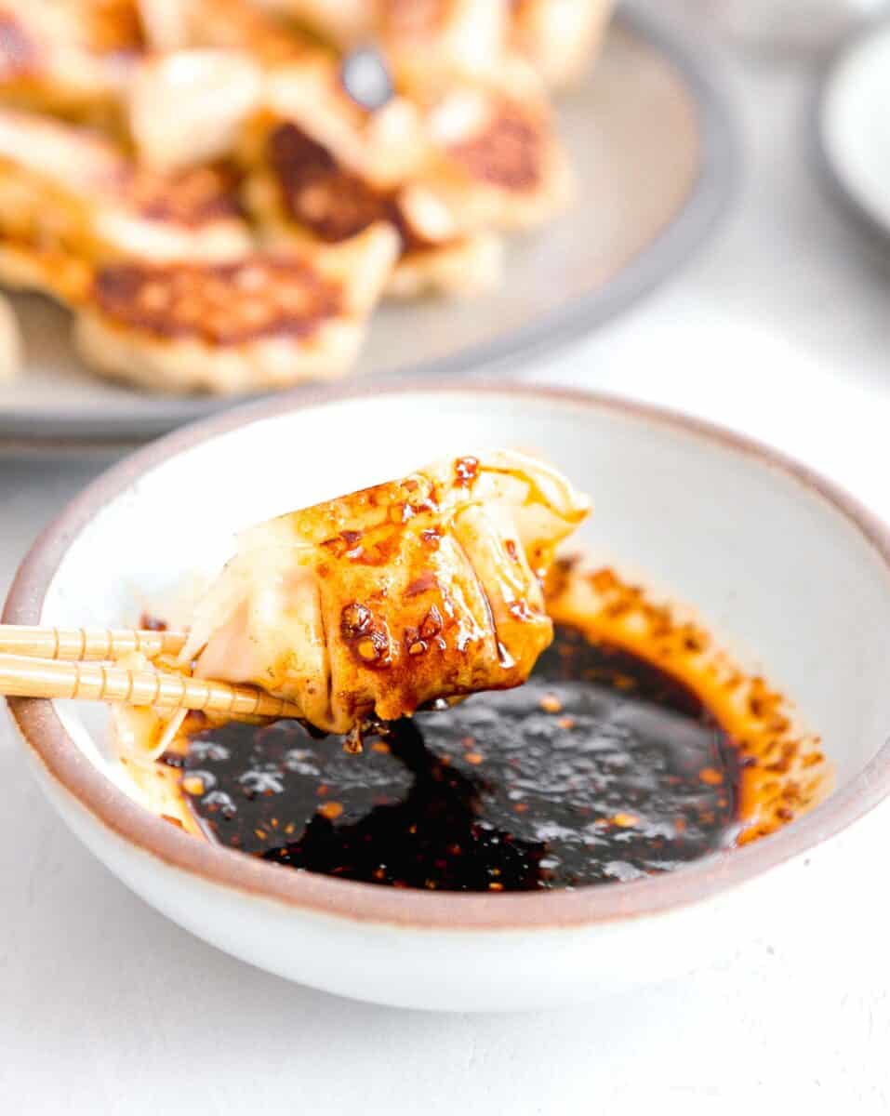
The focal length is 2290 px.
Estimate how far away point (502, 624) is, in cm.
35.3
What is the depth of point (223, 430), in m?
0.387
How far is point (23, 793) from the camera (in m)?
0.382
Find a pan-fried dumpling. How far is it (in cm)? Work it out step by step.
Location: (392, 592)
Edges: (182, 659), (587, 512)
Apparent size = √((587 - 182)² + (659 - 512)²) = 431 px
True size ≈ 6.5 cm
Distance from the camera = focal length × true size / apparent size = 2290 × 6.5 / 431 = 34.5 cm
